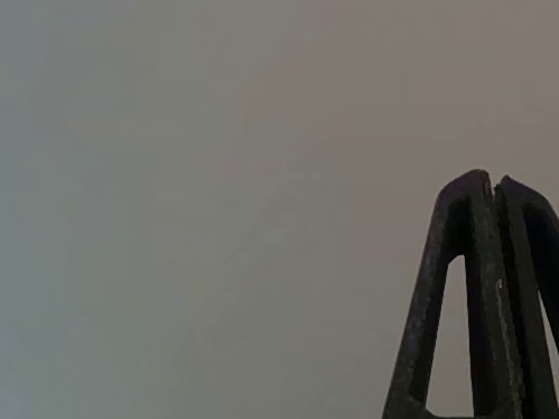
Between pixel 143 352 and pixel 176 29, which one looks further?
pixel 143 352

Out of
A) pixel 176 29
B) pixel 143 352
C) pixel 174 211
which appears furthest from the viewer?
pixel 143 352

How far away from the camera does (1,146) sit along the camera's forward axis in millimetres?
587

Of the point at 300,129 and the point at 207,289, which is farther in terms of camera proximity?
the point at 207,289

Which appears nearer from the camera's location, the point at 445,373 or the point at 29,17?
the point at 29,17

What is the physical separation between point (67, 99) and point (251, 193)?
0.464 ft

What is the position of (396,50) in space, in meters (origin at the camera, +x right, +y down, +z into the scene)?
(0.076, -0.101, 0.462)

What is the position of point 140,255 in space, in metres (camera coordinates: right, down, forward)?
(-0.109, 0.040, 0.631)

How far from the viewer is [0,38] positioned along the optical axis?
20.75 inches

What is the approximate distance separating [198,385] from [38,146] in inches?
11.19

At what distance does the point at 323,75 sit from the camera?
0.486 metres

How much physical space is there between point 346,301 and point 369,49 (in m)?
0.235

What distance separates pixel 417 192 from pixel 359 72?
104 mm

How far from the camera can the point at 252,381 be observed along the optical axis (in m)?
0.710

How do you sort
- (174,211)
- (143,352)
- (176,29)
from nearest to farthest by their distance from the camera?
(176,29), (174,211), (143,352)

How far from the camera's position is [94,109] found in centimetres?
54.6

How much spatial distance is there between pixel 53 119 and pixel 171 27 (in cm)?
12.6

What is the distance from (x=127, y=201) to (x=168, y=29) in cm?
15.7

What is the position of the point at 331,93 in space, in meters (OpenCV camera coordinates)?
(0.037, -0.077, 0.493)

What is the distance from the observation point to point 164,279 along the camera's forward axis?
645 millimetres

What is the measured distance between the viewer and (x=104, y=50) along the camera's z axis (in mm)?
514

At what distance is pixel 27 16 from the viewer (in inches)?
20.11

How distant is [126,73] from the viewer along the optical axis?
0.521 metres
